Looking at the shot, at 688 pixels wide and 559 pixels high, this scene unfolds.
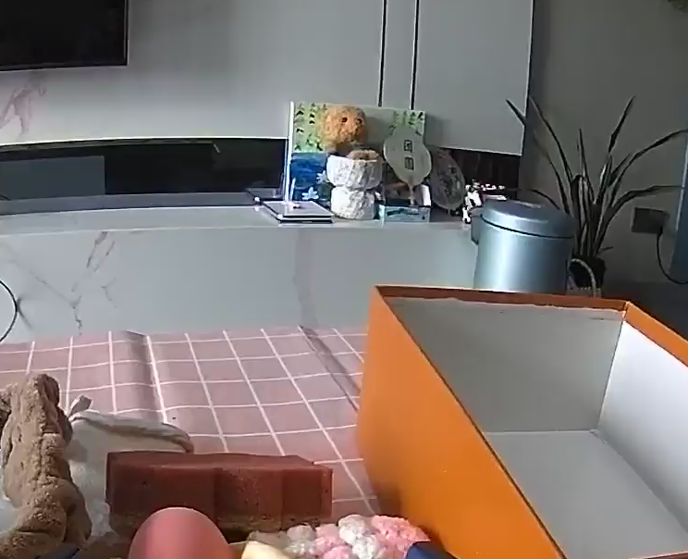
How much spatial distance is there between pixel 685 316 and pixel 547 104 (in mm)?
956

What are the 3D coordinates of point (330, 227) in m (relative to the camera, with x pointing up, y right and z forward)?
(0.132, -0.032, 1.748)

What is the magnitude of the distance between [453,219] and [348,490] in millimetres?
1562

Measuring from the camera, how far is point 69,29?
1529 millimetres

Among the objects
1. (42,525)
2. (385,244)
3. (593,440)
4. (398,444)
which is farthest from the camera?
(385,244)

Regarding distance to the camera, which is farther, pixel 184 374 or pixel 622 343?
pixel 184 374

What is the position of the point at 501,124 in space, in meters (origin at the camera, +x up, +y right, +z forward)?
(0.490, 0.496, 2.095)

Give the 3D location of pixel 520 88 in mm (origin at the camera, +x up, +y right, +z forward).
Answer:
(609, 561, 2083)

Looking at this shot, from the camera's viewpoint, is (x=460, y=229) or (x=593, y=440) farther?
(x=460, y=229)

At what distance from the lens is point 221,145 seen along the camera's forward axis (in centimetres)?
185.7

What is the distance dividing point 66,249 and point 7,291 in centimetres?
17.7

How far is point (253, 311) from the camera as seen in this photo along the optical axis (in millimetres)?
1739

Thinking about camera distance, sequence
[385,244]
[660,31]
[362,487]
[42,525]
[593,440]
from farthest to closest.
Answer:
1. [660,31]
2. [385,244]
3. [593,440]
4. [362,487]
5. [42,525]

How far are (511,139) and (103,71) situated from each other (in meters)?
1.227

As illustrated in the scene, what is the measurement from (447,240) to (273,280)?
48.6 centimetres

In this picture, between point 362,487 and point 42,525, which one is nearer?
point 42,525

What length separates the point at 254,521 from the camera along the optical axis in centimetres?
33.8

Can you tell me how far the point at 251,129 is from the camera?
6.111 ft

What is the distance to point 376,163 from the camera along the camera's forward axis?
5.996 ft

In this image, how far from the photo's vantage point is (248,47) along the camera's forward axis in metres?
1.797

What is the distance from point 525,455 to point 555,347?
8.6cm

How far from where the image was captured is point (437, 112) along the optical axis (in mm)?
2022

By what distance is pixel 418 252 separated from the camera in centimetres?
184.4
